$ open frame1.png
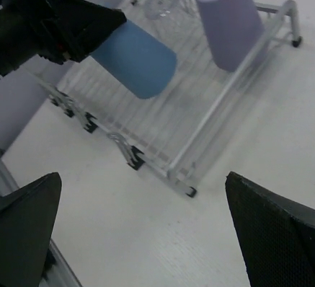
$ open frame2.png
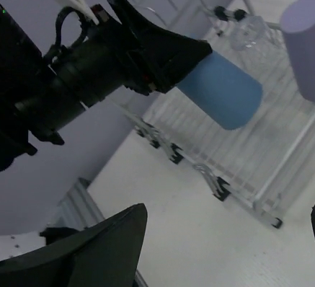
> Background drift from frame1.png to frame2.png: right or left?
right
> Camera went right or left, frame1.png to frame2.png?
left
